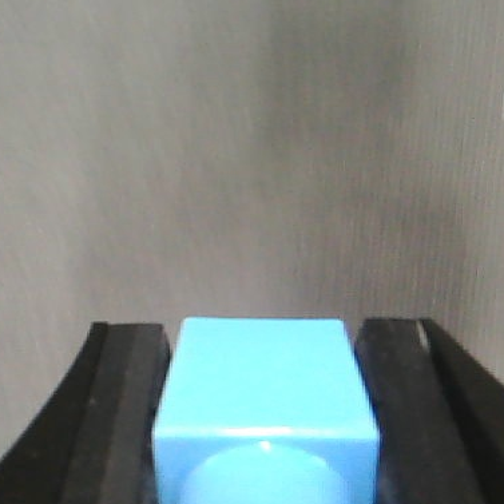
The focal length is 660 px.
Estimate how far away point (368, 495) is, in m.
0.084
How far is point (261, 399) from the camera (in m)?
0.089
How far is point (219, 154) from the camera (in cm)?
22.9
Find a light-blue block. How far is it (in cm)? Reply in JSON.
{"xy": [268, 435], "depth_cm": 8.3}
